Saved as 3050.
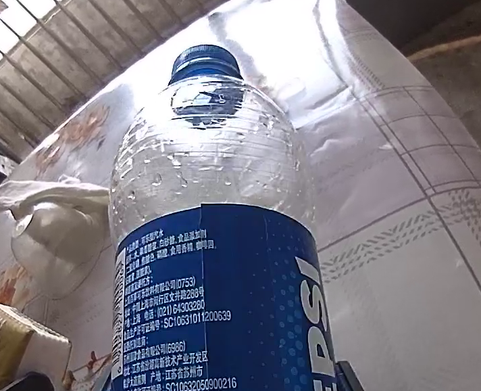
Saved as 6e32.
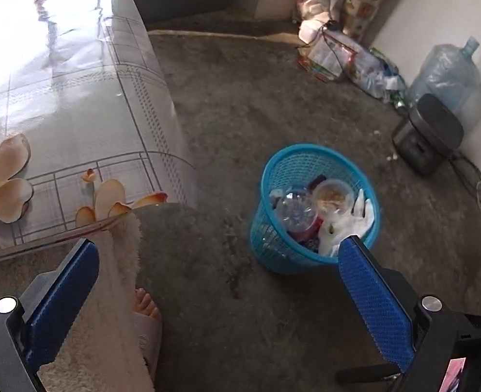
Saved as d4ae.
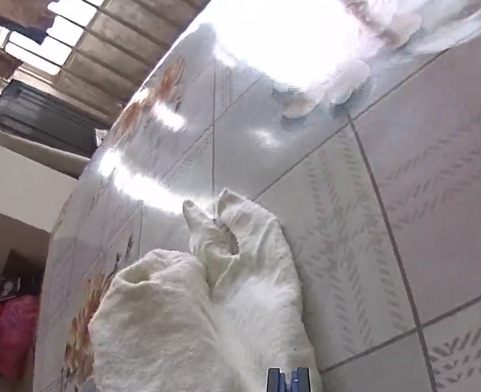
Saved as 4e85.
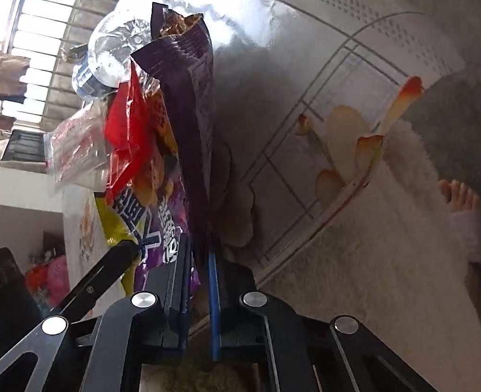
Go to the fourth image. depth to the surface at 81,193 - 49.9 centimeters.
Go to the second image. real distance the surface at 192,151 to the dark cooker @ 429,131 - 78.1 centimeters.
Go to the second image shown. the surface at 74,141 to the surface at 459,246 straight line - 118.3 centimeters.
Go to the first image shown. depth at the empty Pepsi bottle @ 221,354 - 8.1 centimeters.
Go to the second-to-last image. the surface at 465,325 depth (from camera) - 10.8 centimeters.
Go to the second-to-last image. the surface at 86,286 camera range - 41.5 centimeters.
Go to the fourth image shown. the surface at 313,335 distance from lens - 7.7 centimeters.
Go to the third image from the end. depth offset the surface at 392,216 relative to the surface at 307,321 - 21.8 centimeters.
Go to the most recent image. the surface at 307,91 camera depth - 11.6 centimeters.
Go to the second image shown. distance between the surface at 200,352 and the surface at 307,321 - 24.8 centimeters.
